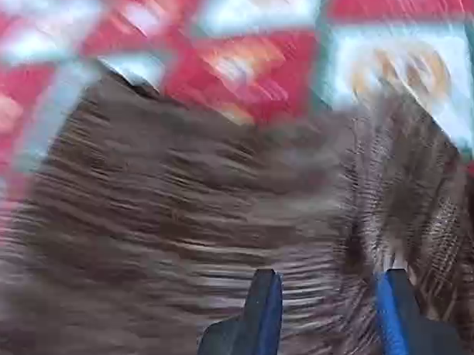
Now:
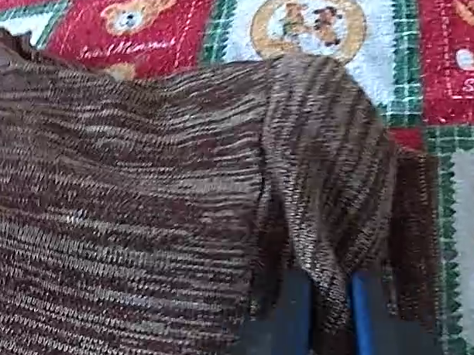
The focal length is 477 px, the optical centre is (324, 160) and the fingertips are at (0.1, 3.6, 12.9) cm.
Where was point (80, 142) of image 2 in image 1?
[201, 173]
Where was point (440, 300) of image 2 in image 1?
out of view
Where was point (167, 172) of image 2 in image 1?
[278, 198]
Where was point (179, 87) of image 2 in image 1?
[288, 128]
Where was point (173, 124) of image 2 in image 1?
[285, 159]
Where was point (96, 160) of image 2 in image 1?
[215, 189]
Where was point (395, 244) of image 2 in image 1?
out of view
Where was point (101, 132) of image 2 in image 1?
[219, 165]
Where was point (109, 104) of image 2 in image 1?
[225, 141]
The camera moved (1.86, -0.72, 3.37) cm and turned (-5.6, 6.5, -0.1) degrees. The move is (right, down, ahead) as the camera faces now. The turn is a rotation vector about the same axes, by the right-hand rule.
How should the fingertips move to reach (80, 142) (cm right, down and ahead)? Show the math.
Same point in image 1: (201, 173)
Lens distortion: too large to triangulate
Depth ≈ 14.8 cm
Right of the camera ≈ -8.4 cm
Down from the camera ≈ -0.6 cm
From the fingertips = (right, down, depth) − fingertips = (-8.4, -0.6, 14.8) − (0.1, 3.6, 12.9) = (-8.5, -4.2, 1.9) cm
Between the fingers? no
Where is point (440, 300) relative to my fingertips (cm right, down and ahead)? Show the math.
Same point in image 1: out of view, so can't triangulate
Depth ≈ 14.3 cm
Right of the camera ≈ 3.6 cm
Down from the camera ≈ 4.4 cm
From the fingertips = (right, down, depth) − fingertips = (3.6, 4.4, 14.3) − (0.1, 3.6, 12.9) = (3.5, 0.8, 1.4) cm
Between the fingers? maybe
